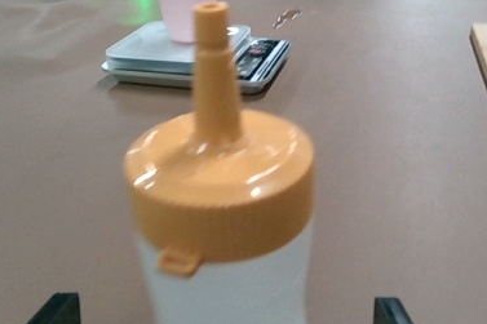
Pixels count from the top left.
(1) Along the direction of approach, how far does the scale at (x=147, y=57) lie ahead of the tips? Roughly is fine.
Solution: 41 cm.
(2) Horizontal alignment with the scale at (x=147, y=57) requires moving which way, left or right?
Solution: Left.
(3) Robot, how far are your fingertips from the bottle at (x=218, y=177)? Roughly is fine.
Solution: 6 cm.
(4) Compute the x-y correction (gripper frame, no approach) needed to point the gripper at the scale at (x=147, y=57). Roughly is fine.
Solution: Left: 12 cm; up: 9 cm.
